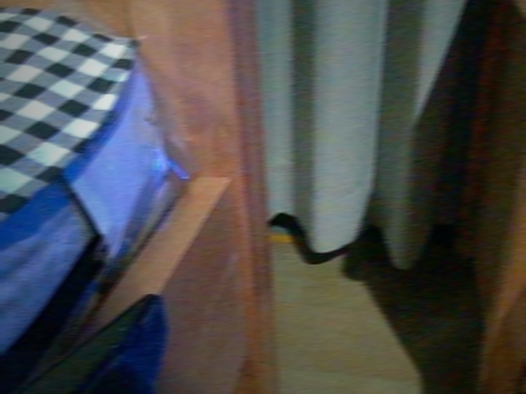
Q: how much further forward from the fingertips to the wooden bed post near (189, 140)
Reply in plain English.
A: 24.9 cm forward.
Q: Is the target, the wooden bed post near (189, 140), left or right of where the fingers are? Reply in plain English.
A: Hmm, left.
